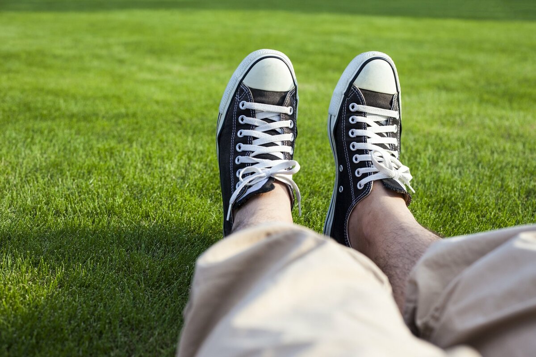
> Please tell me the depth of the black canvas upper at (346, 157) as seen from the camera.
approx. 79.2 cm
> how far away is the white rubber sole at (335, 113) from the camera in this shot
approx. 84.9 cm
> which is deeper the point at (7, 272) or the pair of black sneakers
the pair of black sneakers
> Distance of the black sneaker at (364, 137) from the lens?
approx. 80.6 cm
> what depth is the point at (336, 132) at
approx. 83.6 cm
